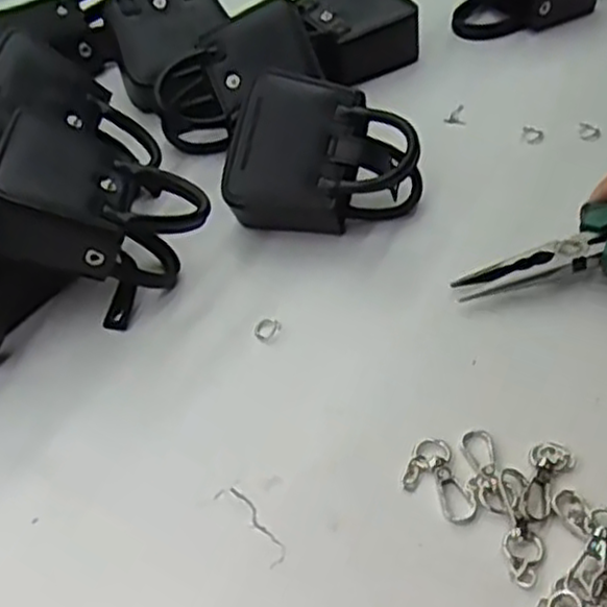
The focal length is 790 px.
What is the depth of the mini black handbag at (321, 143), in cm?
41.2
